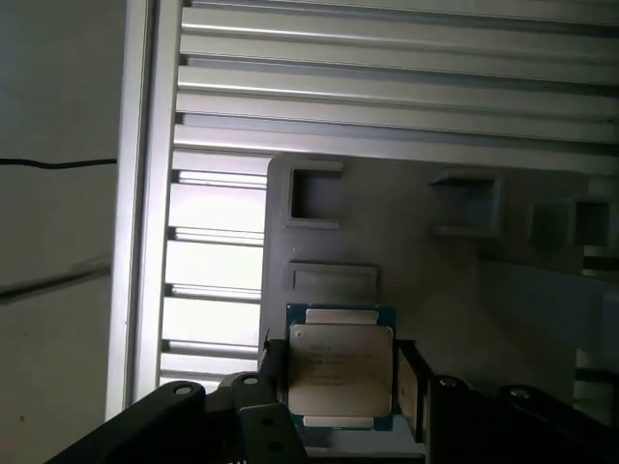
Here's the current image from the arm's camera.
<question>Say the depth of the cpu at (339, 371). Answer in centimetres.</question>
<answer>About 15.5 centimetres.</answer>
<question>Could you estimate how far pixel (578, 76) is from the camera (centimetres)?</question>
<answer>About 25.9 centimetres.</answer>
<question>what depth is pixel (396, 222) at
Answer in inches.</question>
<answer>About 10.1 inches.</answer>
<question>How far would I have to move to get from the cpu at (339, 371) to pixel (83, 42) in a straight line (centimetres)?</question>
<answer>About 128.8 centimetres.</answer>
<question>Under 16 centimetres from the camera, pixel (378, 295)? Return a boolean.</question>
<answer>False</answer>
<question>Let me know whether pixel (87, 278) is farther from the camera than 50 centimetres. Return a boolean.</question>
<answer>True</answer>
